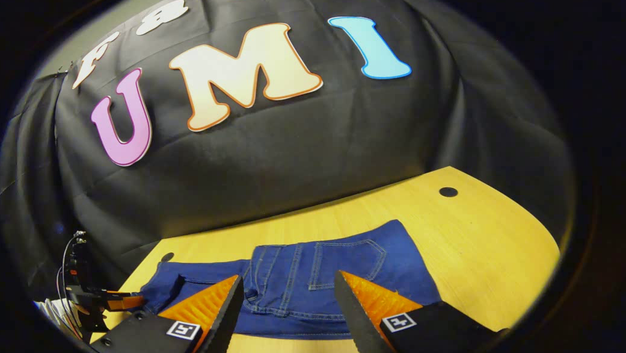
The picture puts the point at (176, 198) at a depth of 49.9 cm.
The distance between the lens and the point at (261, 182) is 52.5 cm.
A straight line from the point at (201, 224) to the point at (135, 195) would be 29.2 cm long.
